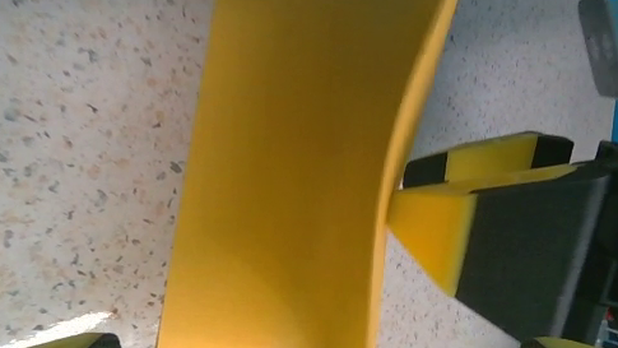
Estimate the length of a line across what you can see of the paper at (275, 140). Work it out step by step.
Actual span ≈ 7.7 cm
Edges: (194, 125), (402, 164)
Span in the image = √((402 − 194)² + (164 − 125)²) = 212 px
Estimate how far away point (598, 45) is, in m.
0.185
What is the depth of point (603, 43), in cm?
18.1
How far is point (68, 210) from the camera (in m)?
0.146
